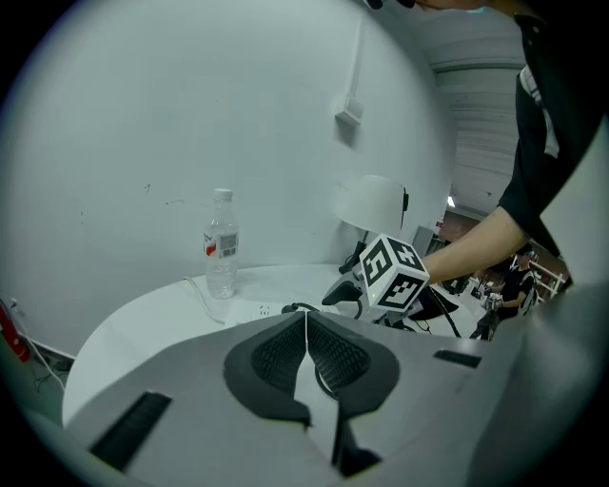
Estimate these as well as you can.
pixel of the bottle: (221, 245)
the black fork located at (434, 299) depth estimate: Black fork not visible.
deeper of the surface at (173, 220) and the surface at (293, 149): The surface at (293, 149).
the surface at (291, 222) distance from viewpoint: 459 millimetres.
